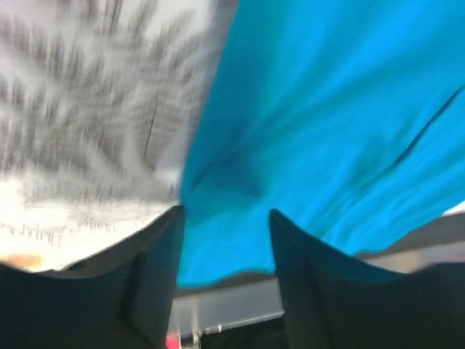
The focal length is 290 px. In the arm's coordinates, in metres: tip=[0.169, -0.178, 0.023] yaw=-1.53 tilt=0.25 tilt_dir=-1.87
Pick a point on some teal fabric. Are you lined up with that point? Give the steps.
Teal fabric: at (331, 126)
Spot straight below the gripper: (221, 200)
Gap right in the image ~ 0.051 m
Gap up in the image ~ 0.043 m
Image right, in the arm's axes = (cos(yaw), sin(yaw)) = (cos(-1.53), sin(-1.53)) = (0.041, -0.999)
Image up, in the arm's axes = (-sin(yaw), cos(yaw)) = (0.999, 0.041)
Move = gap right * image right + gap up * image up = 0.051 * (0.041, -0.999) + 0.043 * (0.999, 0.041) = (0.045, -0.049) m
New position = tip + move = (0.169, -0.178) + (0.045, -0.049) = (0.214, -0.227) m
Length of the move = sqrt(0.045**2 + (-0.049)**2) = 0.067 m
Lined up (within 0.02 m)? 0.067 >= 0.02, so no
